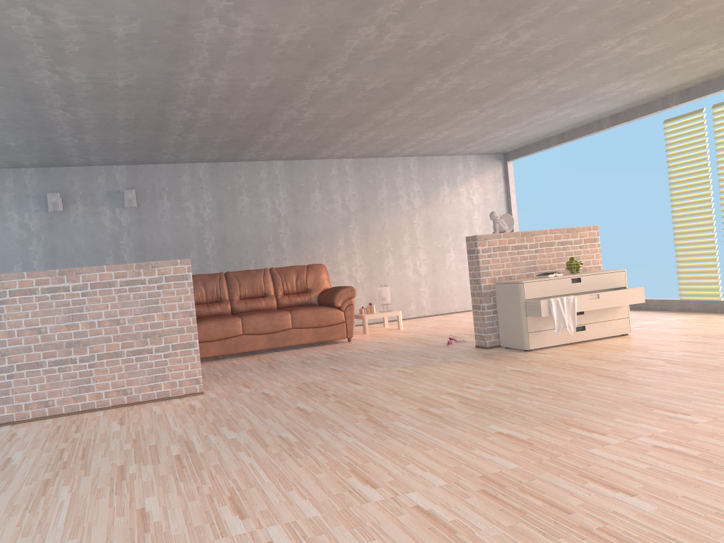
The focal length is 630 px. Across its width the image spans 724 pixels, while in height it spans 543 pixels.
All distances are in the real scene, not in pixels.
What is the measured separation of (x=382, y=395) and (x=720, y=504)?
2393 millimetres

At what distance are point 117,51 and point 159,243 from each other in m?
4.30

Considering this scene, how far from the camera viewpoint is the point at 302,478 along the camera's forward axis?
266 cm

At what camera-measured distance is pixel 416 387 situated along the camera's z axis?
4.33 meters

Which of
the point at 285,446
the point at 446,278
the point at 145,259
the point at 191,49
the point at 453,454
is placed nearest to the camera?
the point at 453,454

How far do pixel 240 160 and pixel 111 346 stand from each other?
14.7 feet

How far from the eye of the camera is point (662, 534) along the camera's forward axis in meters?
1.84

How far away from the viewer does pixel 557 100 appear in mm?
6854

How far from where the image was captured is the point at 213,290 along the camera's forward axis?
748 cm

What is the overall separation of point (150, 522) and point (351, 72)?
3894mm

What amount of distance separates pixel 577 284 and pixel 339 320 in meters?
2.79

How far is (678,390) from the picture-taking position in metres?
3.55

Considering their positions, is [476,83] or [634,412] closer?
[634,412]

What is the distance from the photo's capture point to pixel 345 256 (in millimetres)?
9182

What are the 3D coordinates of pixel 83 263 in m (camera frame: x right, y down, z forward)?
(-3.53, -0.10, 7.93)

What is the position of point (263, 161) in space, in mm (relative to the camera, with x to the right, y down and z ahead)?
(-1382, -1540, 8783)

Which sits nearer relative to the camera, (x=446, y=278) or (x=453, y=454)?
(x=453, y=454)

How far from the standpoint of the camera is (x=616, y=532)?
189 cm

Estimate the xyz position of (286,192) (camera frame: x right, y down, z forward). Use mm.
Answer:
(-1068, -1118, 8890)

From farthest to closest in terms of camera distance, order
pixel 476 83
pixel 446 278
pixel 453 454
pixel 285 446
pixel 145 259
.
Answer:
pixel 446 278, pixel 145 259, pixel 476 83, pixel 285 446, pixel 453 454

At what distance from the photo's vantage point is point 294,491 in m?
2.50

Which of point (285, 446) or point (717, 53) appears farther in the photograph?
point (717, 53)

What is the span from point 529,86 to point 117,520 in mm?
5334
